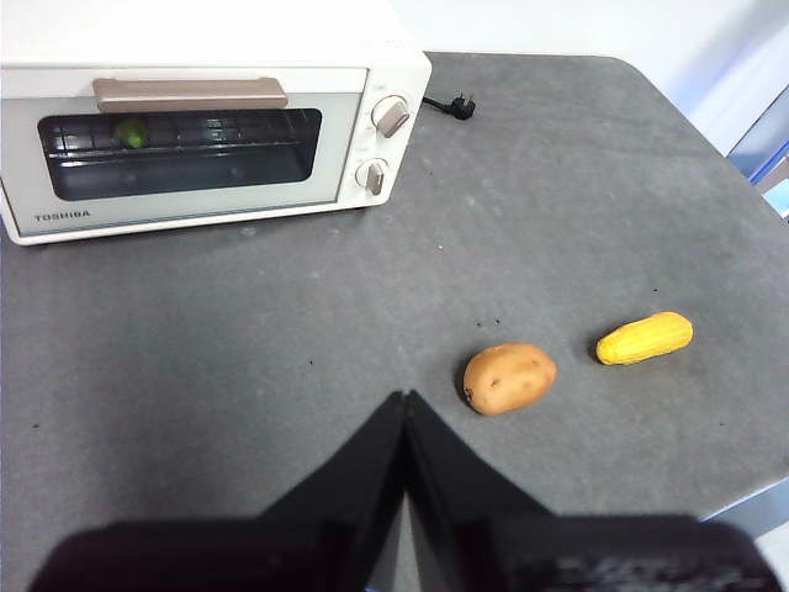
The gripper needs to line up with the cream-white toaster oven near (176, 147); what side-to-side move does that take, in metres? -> Maybe 0.194 m to the left.
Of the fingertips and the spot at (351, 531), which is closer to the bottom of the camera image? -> The spot at (351, 531) is closer to the bottom edge than the fingertips.
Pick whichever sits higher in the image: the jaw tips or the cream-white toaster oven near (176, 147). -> The cream-white toaster oven near (176, 147) is higher in the image.
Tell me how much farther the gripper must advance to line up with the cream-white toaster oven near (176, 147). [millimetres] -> Roughly 378 mm.
